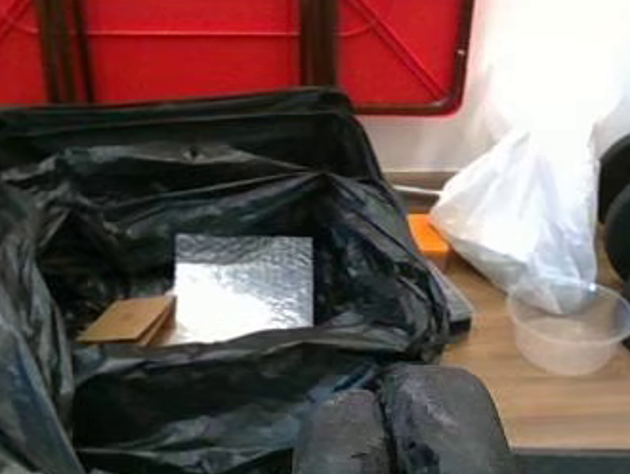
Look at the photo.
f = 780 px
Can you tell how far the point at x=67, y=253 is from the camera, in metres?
0.868
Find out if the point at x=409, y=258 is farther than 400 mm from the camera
yes
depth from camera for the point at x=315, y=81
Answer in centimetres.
118.3
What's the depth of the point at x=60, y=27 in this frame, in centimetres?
113.6
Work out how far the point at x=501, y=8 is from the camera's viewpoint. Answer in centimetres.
127.4
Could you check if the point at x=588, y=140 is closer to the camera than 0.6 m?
no
